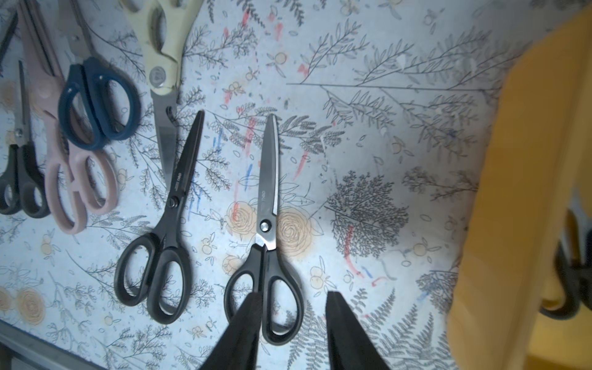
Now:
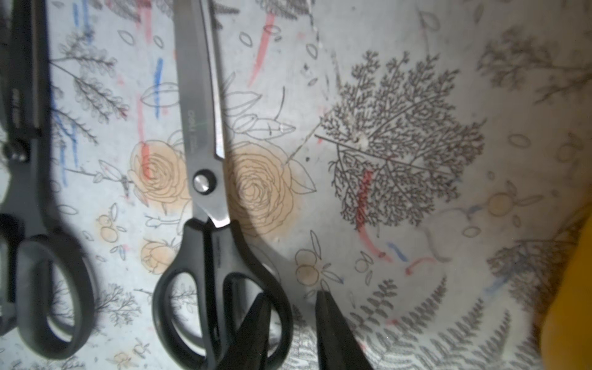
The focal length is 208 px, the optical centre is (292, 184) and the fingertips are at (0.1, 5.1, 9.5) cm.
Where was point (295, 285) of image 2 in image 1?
[309, 288]
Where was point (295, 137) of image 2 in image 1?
[314, 206]
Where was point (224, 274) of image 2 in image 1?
[270, 276]
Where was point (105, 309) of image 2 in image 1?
[194, 295]
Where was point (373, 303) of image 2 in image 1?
[354, 302]
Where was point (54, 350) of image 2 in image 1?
[162, 318]
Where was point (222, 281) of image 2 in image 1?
[268, 280]
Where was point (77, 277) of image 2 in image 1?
[187, 272]
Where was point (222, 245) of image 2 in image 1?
[271, 260]
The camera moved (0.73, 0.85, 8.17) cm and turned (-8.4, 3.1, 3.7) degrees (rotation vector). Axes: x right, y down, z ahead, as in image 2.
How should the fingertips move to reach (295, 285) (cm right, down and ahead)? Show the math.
Match in image 1: (309, 288)
Lens distortion: small, but non-square pixels can throw off triangulation
Depth ≈ 9.6 cm
Right of the camera ≈ 0.1 cm
Down from the camera ≈ 4.3 cm
From the fingertips = (right, down, depth) - fingertips = (0.1, 4.3, 9.6) - (0.1, 5.1, 9.5) = (0.0, -0.8, 0.1) cm
Between the fingers? yes
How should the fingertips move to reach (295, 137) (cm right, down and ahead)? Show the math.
Match in image 1: (314, 206)
Lens distortion: small, but non-square pixels can throw off triangulation
Depth ≈ 8.2 cm
Right of the camera = (x - centre x) · depth / focal length = (295 - 292) · 8.2 / 208 = 0.1 cm
Down from the camera = (y - centre y) · depth / focal length = (137 - 184) · 8.2 / 208 = -1.9 cm
From the fingertips = (right, down, depth) - fingertips = (0.1, -1.9, 8.2) - (0.1, 5.1, 9.5) = (0.0, -7.0, -1.3) cm
Between the fingers? no
